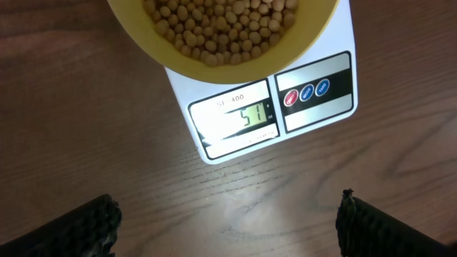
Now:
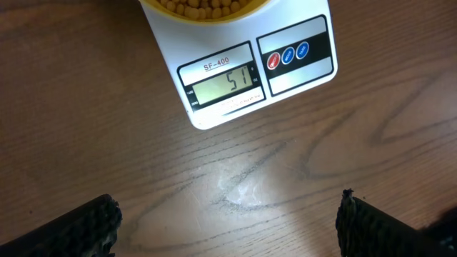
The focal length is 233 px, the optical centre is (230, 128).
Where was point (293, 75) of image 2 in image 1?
[310, 112]
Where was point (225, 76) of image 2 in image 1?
[238, 112]
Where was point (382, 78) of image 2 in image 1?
[402, 112]
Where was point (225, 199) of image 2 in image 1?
[230, 229]
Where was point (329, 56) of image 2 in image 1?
[350, 93]
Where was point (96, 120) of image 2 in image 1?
[101, 150]
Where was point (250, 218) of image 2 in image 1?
[255, 247]
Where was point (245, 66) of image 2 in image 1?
[261, 103]
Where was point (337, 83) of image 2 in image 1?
[354, 118]
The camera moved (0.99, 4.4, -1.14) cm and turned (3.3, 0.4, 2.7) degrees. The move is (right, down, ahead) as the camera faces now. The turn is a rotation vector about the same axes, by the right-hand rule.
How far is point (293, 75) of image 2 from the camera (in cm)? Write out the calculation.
Match in image 1: (310, 112)
Lens distortion: small
Without the rotation = (310, 112) rotated by (-3.3, -0.4, -2.7) degrees = (307, 122)
Shift in y = 122 - 75 = 47 px
Pixels from centre = 122 - 128 = -6 px
Depth = (focal length * move down - pixels from centre * move ahead) / shift = (233 * 4.4 - (-6) * (-1.14)) / 47 = (1025.2 - 6.84) / 47 = 1018.36 / 47 = 21.7 cm
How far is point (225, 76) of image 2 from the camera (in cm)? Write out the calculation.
Match in image 1: (238, 112)
Lens distortion: small
Without the rotation = (238, 112) rotated by (-3.3, -0.4, -2.7) degrees = (236, 125)
Shift in y = 125 - 76 = 49 px
Pixels from centre = 125 - 128 = -3 px
Depth = (focal length * move down - pixels from centre * move ahead) / shift = (233 * 4.4 - (-3) * (-1.14)) / 49 = (1025.2 - 3.42) / 49 = 1021.78 / 49 = 20.9 cm
